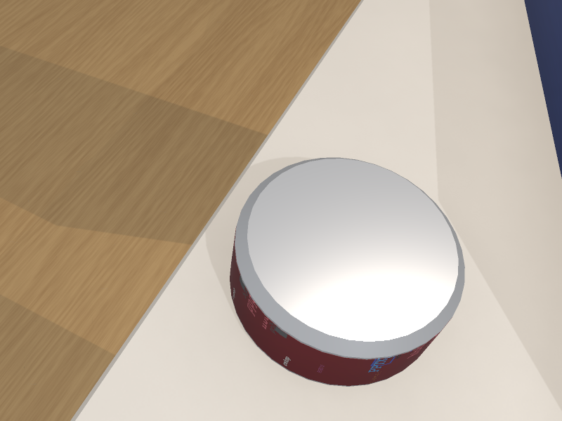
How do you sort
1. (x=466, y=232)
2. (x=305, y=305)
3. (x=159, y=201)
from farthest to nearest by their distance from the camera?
(x=159, y=201) → (x=466, y=232) → (x=305, y=305)

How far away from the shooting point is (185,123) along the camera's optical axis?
1.388 meters

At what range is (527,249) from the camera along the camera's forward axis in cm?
26.5

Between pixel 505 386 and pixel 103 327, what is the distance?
95.1 cm

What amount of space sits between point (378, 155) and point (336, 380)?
12.0 centimetres

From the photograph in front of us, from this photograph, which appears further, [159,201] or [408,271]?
[159,201]

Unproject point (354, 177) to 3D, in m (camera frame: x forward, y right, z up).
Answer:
(0.229, 0.028, 0.013)

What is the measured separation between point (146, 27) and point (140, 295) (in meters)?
0.799

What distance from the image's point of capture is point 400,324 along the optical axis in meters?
0.194

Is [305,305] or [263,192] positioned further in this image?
[263,192]

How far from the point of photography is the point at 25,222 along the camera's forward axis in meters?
1.175

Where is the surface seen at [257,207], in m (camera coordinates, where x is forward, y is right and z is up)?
(0.214, -0.009, 0.001)

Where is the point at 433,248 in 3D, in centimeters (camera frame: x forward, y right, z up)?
(21.4, 5.5, -1.4)

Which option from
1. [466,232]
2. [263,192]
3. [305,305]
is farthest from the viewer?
[466,232]

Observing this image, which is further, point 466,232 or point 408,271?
point 466,232

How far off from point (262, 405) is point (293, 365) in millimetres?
18

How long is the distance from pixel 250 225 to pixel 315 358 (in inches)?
2.00

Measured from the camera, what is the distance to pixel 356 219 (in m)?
0.217

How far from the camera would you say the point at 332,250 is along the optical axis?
207 millimetres

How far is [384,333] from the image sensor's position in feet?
0.628

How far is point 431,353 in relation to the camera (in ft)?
0.749

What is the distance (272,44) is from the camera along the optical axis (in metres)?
1.601

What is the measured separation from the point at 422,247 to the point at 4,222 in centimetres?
112.7
